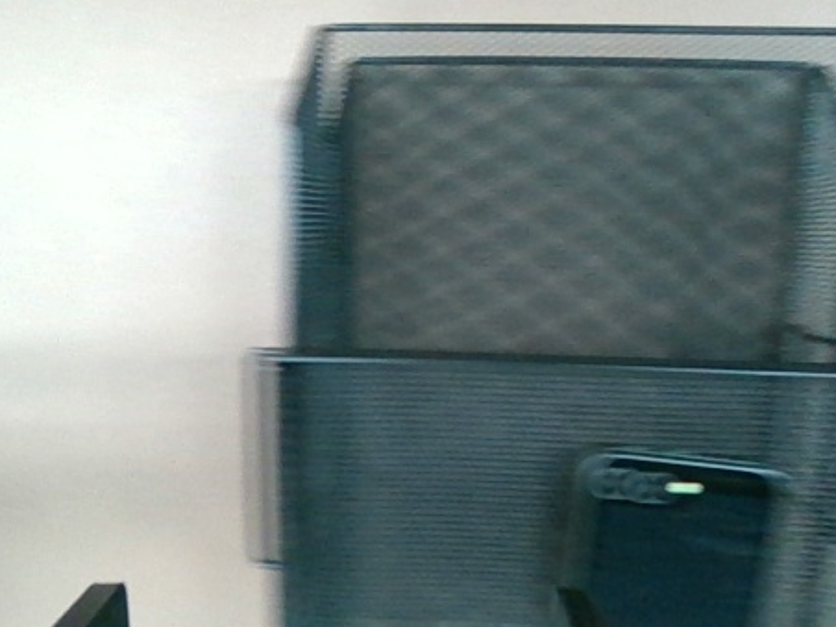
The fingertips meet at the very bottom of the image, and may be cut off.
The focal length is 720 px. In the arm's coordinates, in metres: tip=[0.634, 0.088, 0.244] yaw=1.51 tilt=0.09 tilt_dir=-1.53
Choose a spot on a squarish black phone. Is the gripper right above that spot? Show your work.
Squarish black phone: pixel (674, 555)
Spot straight below the gripper: (409, 396)
Offset right in the image: about 0.107 m
Offset up in the image: about -0.034 m
Image right, in the arm's axes = (cos(yaw), sin(yaw)) = (cos(1.51), sin(1.51)) = (0.061, 0.998)
Image up, in the arm's axes = (-sin(yaw), cos(yaw)) = (-0.998, 0.061)
Move = offset right * image right + offset up * image up = 0.107 * (0.061, 0.998) + (-0.034) * (-0.998, 0.061) = (0.040, 0.105) m
Goal = tip + move = (0.634, 0.088) + (0.040, 0.105) = (0.674, 0.193) m
Distance to move = sqrt(0.040^2 + 0.105^2) = 0.112 m
Lined up (within 0.02 m)? 0.112 >= 0.02, so no
